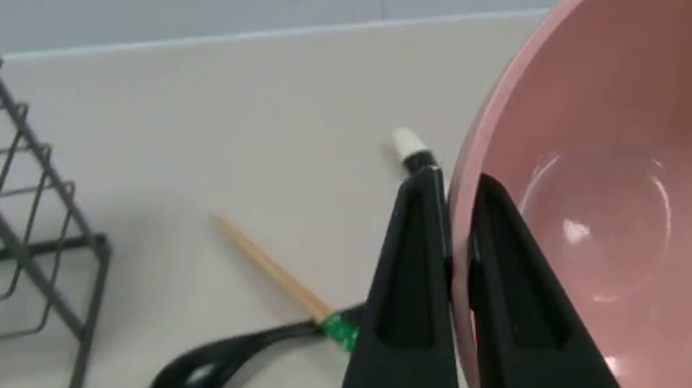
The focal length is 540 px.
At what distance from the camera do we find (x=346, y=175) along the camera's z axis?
51.0 centimetres

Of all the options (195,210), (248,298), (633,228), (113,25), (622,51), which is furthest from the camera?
(113,25)

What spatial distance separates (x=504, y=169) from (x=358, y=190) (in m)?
0.347

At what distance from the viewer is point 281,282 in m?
0.392

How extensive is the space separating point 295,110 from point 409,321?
551mm

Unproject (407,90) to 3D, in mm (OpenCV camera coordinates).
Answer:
(72, -120, 640)

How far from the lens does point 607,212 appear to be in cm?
16.0

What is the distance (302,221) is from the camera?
18.19 inches

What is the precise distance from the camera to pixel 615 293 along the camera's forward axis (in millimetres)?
158

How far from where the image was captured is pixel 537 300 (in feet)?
0.272

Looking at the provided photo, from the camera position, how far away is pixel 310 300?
0.370 metres

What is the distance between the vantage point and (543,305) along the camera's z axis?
8.1 centimetres

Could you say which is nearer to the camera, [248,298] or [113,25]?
[248,298]

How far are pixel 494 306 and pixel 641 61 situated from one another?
9.9 centimetres

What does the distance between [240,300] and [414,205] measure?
313mm

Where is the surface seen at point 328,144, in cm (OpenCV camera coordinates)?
(-1.7, -4.8, 55.7)

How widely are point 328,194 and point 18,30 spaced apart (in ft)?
1.733

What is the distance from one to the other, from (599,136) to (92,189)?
47.9 centimetres

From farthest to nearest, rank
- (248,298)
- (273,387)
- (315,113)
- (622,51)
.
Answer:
(315,113) → (248,298) → (273,387) → (622,51)

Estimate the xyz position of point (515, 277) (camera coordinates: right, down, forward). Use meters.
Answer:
(0.028, 0.014, 0.088)

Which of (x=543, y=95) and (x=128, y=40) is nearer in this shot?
(x=543, y=95)

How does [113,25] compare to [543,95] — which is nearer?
[543,95]

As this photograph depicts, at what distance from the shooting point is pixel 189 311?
39.5 cm
